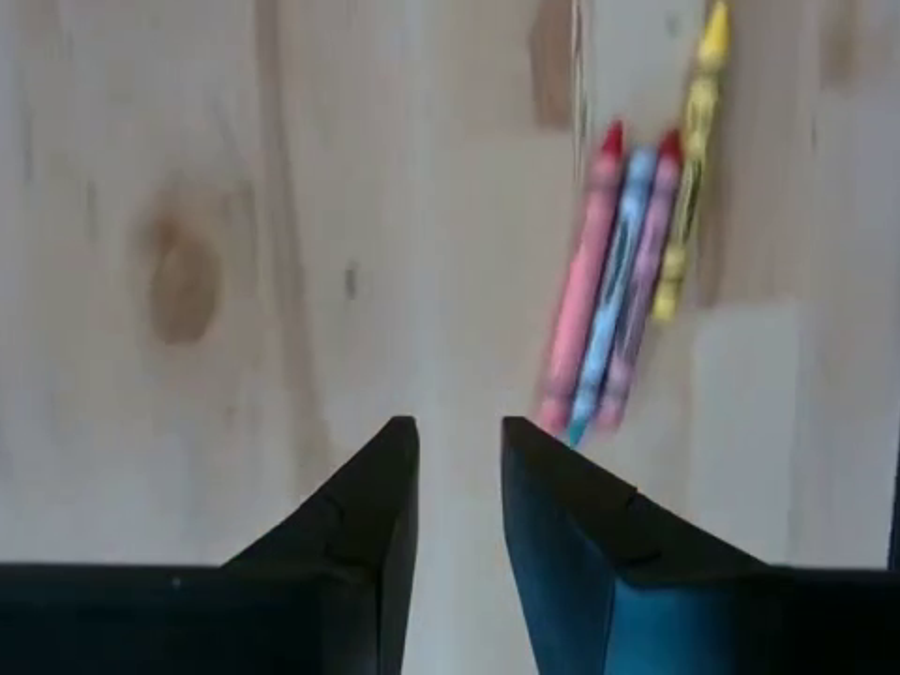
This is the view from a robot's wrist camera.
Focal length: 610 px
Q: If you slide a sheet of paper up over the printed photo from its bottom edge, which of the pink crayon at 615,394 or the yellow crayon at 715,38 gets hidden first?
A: The pink crayon.
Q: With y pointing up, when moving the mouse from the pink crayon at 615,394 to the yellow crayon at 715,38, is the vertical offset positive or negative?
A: Positive.
